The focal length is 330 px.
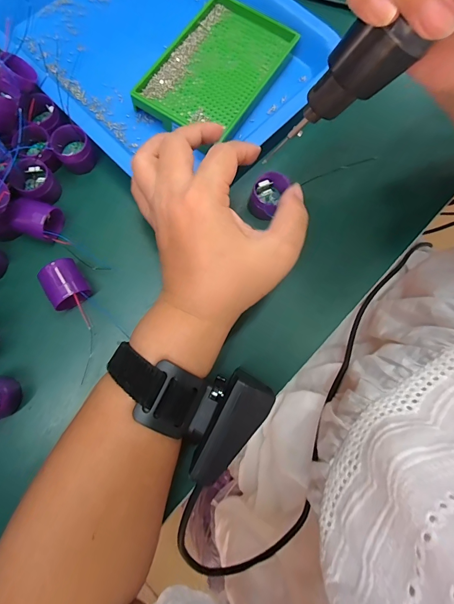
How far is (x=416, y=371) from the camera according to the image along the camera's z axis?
0.230m

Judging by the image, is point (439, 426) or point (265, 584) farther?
point (265, 584)

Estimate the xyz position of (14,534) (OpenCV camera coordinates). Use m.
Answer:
(-0.112, 0.118, 0.179)

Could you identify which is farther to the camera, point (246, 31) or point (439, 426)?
point (246, 31)

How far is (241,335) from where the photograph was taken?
25.8 cm

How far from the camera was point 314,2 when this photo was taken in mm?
315

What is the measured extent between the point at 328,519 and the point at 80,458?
14.2 cm

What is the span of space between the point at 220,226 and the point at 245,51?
21.3cm

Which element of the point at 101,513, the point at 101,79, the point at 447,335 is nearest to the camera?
the point at 101,513

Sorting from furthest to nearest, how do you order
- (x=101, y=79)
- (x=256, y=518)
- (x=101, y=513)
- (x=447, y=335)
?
(x=256, y=518) → (x=101, y=79) → (x=447, y=335) → (x=101, y=513)

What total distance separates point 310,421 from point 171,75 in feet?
1.115

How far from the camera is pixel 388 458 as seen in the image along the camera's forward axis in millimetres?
192

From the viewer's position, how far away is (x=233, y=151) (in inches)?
7.56

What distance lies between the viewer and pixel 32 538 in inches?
6.76

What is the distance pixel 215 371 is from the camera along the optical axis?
24.1 centimetres

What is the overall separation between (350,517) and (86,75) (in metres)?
0.387

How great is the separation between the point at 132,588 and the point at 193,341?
0.415ft

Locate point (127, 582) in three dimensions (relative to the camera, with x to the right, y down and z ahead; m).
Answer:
(-0.053, 0.139, 0.186)

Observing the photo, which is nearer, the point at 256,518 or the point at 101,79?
the point at 101,79

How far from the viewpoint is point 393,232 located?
0.293 metres

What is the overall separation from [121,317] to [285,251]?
0.141 m

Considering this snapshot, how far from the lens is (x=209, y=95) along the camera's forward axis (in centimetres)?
26.9

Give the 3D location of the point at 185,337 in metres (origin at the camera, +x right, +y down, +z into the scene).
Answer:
(-0.027, 0.018, 0.198)
